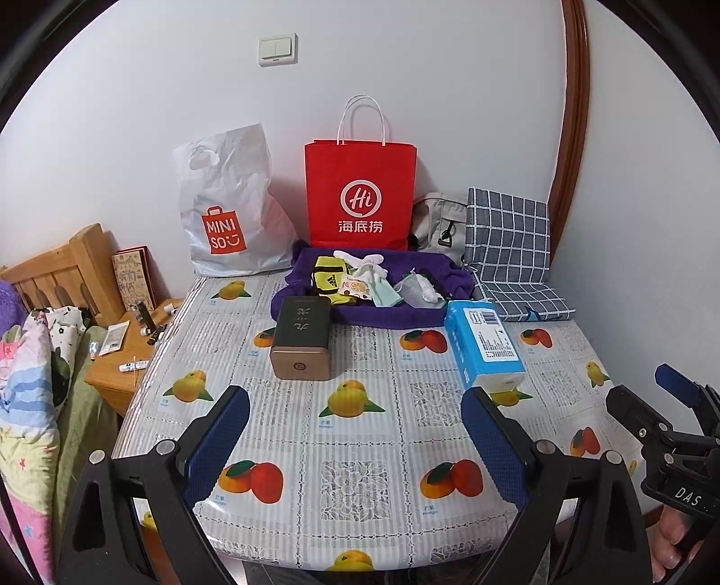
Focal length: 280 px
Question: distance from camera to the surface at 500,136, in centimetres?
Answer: About 55.0 centimetres

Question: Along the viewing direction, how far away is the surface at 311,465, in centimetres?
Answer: About 29.8 centimetres

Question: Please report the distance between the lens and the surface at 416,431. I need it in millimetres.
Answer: About 335 millimetres

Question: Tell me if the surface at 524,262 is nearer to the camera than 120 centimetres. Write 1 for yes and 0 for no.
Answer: 1

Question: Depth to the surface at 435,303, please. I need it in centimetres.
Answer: About 51.4 centimetres

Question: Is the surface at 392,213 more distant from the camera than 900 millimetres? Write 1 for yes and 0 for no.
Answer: 0

